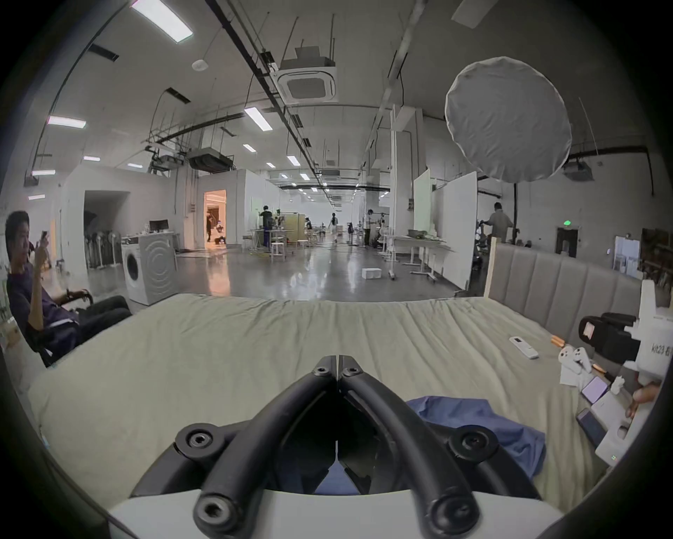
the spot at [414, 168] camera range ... 537 centimetres
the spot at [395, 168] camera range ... 544 centimetres
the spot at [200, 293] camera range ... 244 centimetres
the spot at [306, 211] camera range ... 742 centimetres
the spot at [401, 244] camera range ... 335 centimetres
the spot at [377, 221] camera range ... 718 centimetres
